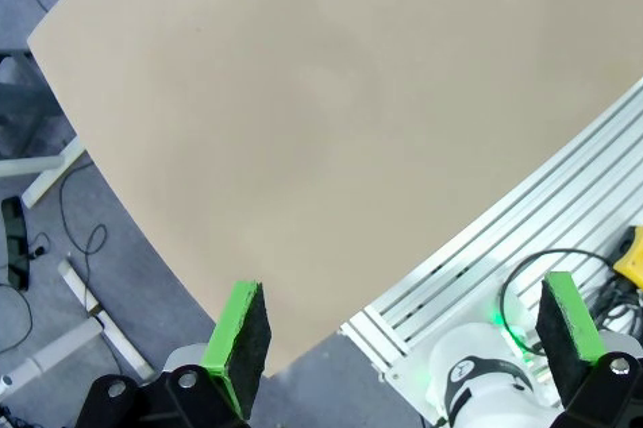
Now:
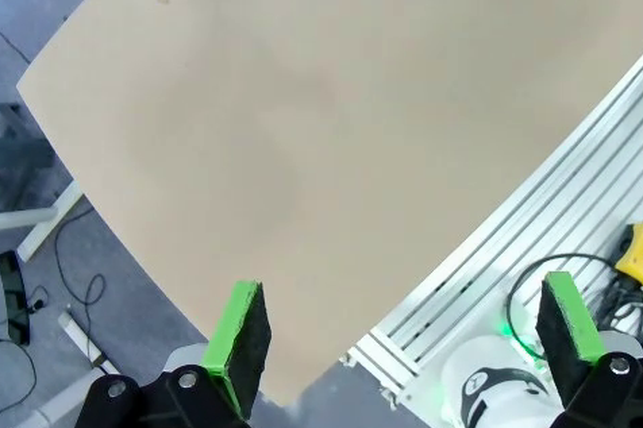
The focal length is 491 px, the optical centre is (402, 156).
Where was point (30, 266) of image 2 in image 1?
[33, 213]
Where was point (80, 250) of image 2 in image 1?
[84, 200]
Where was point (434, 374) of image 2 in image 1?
[422, 356]
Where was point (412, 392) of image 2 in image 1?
[399, 371]
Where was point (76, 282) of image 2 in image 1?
[78, 231]
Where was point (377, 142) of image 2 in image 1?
[385, 123]
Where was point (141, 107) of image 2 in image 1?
[150, 69]
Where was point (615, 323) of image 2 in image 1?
[607, 322]
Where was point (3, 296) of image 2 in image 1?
[5, 241]
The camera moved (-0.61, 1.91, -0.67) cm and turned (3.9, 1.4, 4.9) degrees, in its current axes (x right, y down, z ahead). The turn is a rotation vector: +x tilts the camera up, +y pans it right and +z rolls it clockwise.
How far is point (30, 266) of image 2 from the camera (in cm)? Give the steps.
Match in image 1: (33, 213)
Lens distortion: too large to triangulate
Depth: about 137.0 cm
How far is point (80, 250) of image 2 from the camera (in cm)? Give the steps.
Match in image 1: (84, 200)
Lens distortion: too large to triangulate
Depth: about 138.7 cm
